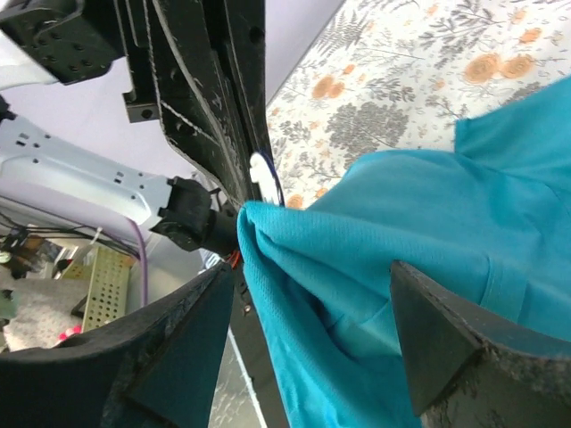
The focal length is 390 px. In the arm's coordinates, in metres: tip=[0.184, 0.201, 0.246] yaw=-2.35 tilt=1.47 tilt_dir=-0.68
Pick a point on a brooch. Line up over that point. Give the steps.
Brooch: at (265, 171)
Where the gripper would land: (311, 266)
Offset right in the picture: about -0.010 m
Offset up in the picture: about 0.042 m
Picture right, in the arm's axes = (cos(yaw), sin(yaw)) = (cos(-2.35), sin(-2.35)) = (-0.703, -0.711)
Picture up, in the arm's axes = (-sin(yaw), cos(yaw)) = (0.711, -0.703)
Move = offset right * picture right + offset up * picture up = -0.010 * (-0.703, -0.711) + 0.042 * (0.711, -0.703) = (0.037, -0.022) m
New position = tip + move = (0.184, 0.201) + (0.037, -0.022) = (0.221, 0.179) m
Length of the move = sqrt(0.037^2 + (-0.022)^2) = 0.043 m
Lined up before the move (within 0.02 m)? 0.043 >= 0.02, so no
